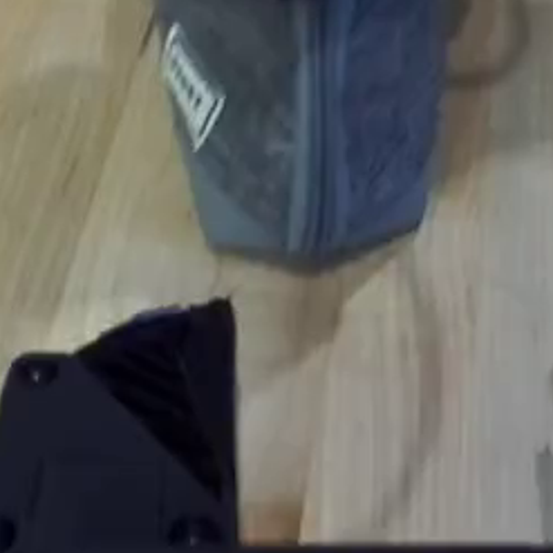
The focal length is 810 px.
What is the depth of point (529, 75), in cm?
30.7
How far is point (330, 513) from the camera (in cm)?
23.6
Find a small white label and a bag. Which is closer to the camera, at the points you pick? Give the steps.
Small white label: at (191, 86), depth ≈ 25.5 cm
Bag: at (312, 63), depth ≈ 21.6 cm
Depths: 21.6 < 25.5
Answer: bag
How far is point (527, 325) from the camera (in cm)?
25.9
